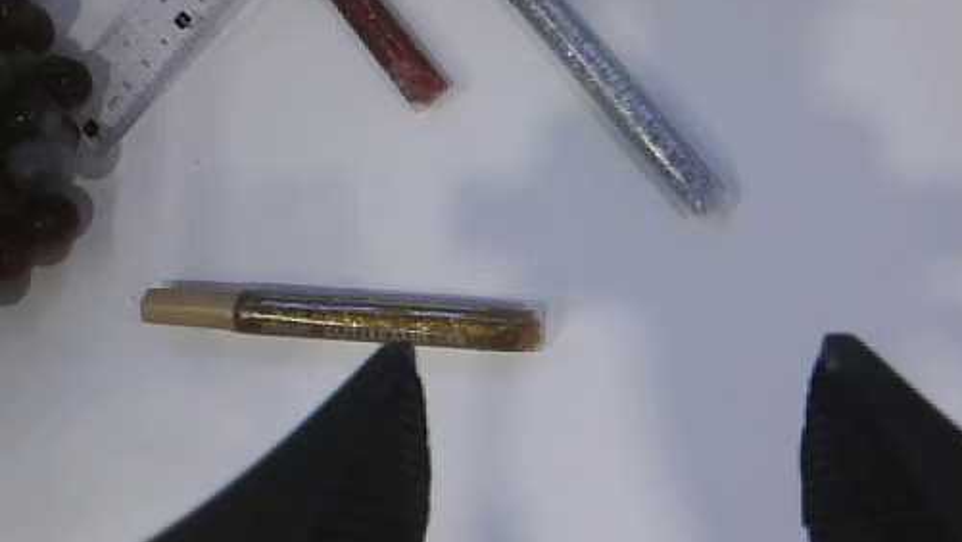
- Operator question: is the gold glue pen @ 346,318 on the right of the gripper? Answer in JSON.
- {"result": false}
